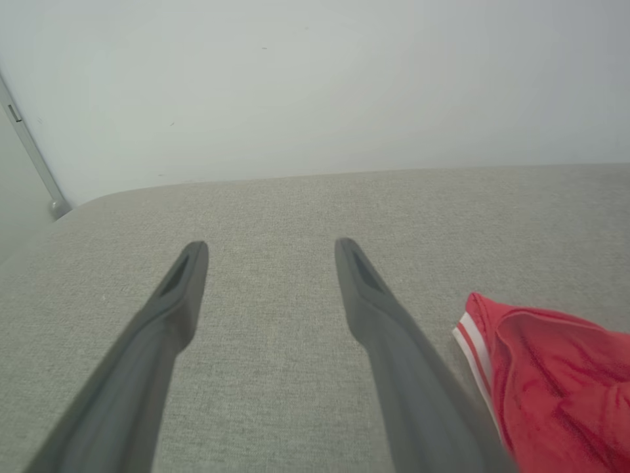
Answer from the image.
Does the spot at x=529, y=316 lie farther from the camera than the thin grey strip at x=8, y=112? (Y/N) N
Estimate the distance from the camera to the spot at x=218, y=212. 38.4 centimeters
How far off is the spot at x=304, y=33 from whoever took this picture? 53.8 centimeters
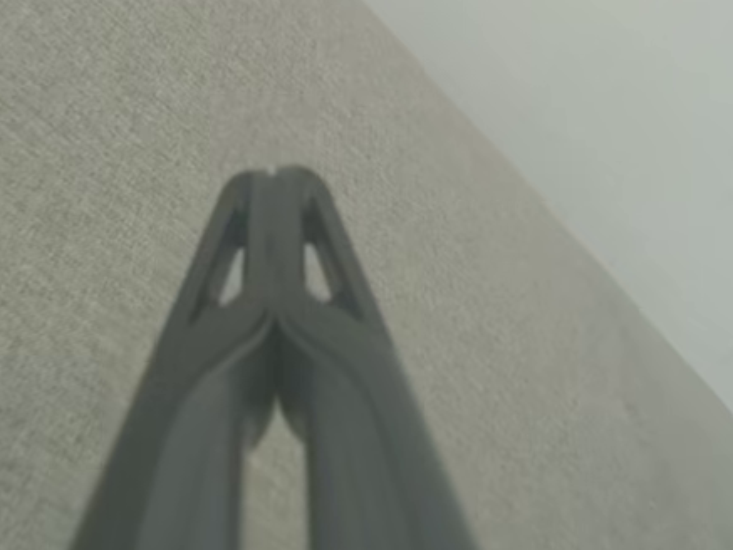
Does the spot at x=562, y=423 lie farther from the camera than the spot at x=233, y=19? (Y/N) Y
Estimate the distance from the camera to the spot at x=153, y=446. 7.0 centimeters
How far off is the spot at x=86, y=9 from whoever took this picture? 24.3 centimeters
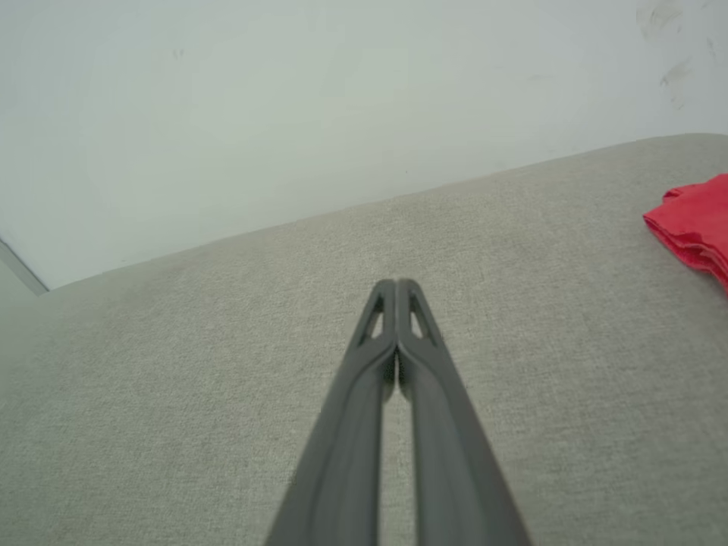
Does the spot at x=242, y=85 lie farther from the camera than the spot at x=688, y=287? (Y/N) Y
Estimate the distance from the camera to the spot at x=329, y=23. 55.9 centimeters
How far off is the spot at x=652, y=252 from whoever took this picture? 24.7 centimeters
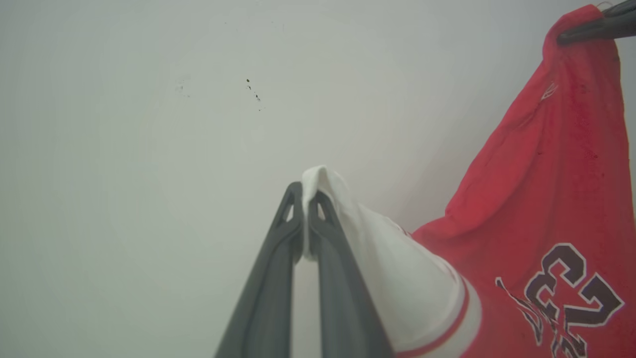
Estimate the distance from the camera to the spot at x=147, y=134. 34.5 centimeters
